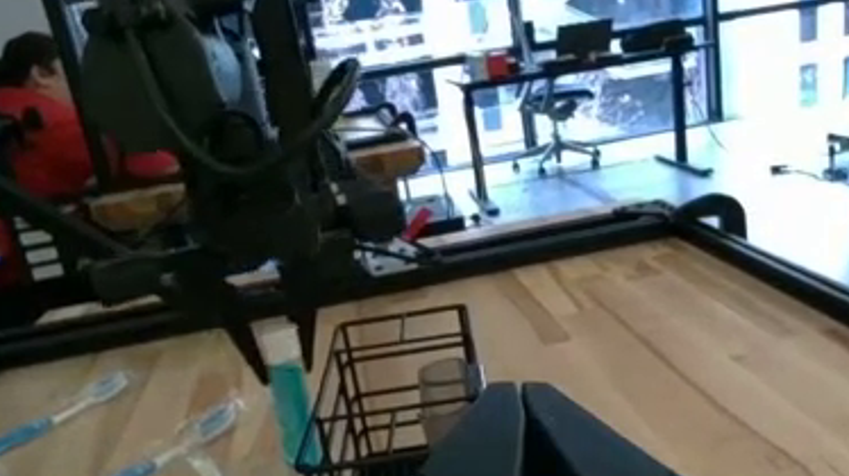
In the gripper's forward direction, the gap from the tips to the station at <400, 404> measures 36.3 cm.
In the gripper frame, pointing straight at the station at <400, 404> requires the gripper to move down.
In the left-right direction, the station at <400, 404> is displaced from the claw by 5.4 cm to the left.
